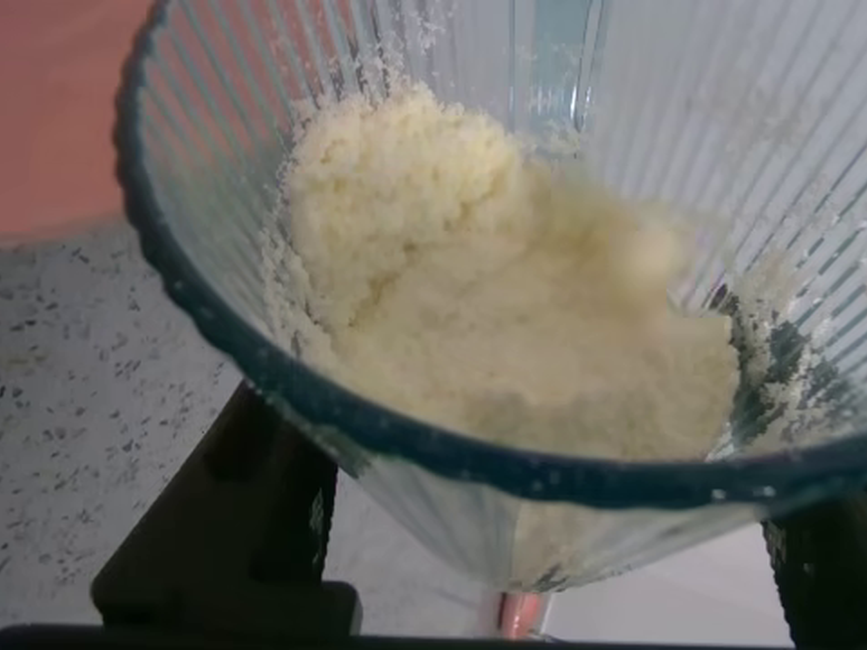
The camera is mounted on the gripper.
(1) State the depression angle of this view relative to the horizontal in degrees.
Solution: 24 deg
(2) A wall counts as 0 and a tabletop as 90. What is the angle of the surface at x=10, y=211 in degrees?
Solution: 17 deg
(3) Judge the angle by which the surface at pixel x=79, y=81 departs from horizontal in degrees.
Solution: 71 deg
